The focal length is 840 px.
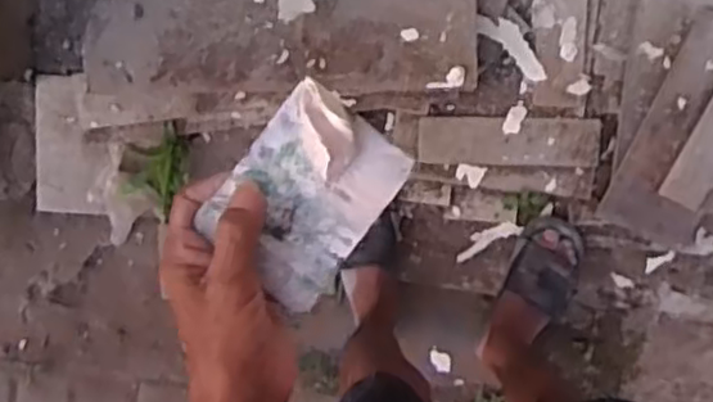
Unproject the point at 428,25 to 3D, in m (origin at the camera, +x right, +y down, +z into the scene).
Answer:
(0.107, -0.262, 1.241)

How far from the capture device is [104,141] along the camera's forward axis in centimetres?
136.2

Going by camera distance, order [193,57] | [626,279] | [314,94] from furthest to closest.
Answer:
[626,279] > [193,57] > [314,94]

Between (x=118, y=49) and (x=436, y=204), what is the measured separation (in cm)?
56.5

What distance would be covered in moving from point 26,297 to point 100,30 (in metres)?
0.521

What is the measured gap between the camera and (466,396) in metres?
1.454

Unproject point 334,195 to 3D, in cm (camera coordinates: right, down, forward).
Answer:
(-1.2, -0.3, 46.0)

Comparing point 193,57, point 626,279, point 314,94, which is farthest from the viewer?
point 626,279

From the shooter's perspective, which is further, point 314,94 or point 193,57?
point 193,57

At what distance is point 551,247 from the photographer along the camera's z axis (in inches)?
53.56

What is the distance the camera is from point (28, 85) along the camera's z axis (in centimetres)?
137.7

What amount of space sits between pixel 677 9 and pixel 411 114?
0.430 m

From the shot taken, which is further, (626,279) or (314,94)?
(626,279)

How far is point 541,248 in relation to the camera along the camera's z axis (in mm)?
1355

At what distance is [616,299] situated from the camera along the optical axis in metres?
1.410

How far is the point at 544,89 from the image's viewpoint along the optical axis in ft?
4.314

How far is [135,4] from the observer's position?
50.30 inches

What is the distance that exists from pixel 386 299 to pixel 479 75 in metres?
0.387

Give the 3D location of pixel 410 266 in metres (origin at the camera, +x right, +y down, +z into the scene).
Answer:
(0.090, 0.109, 1.421)

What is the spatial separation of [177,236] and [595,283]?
42.31 inches

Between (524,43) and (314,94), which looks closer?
(314,94)

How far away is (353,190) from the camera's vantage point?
0.460 m

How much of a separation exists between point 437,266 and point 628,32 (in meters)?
0.484
